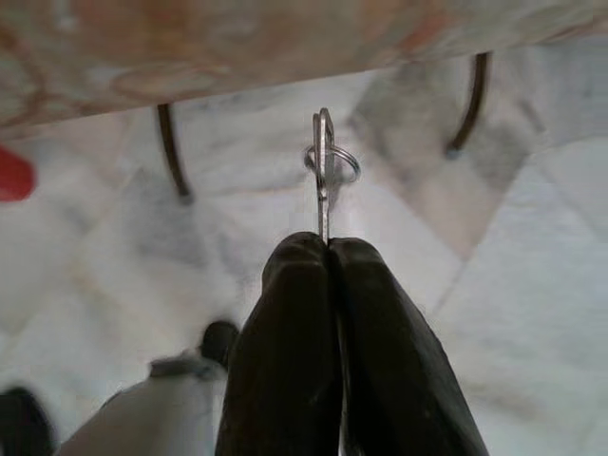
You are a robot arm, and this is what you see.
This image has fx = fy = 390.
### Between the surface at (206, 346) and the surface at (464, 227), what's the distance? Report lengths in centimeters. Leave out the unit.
47.5

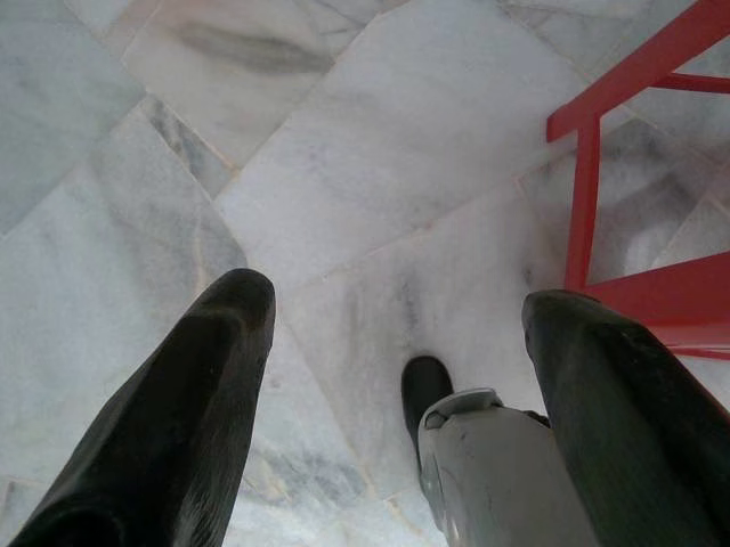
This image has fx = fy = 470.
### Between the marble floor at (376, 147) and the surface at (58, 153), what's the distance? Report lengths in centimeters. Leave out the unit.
48.1

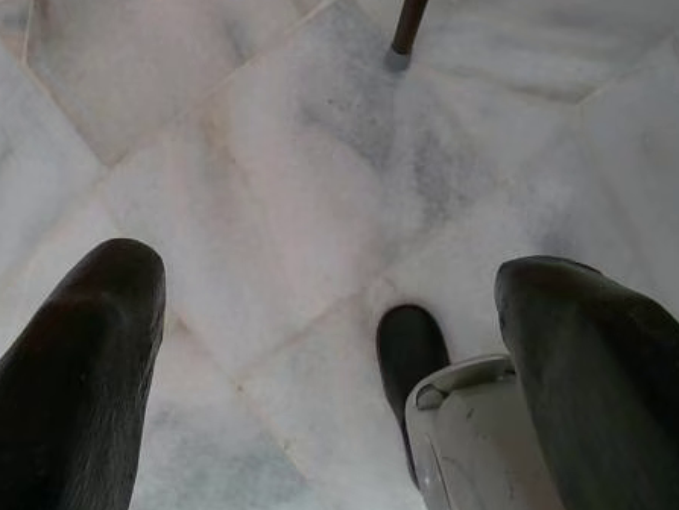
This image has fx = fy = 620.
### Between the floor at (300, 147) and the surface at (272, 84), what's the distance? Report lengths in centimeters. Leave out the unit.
7.6

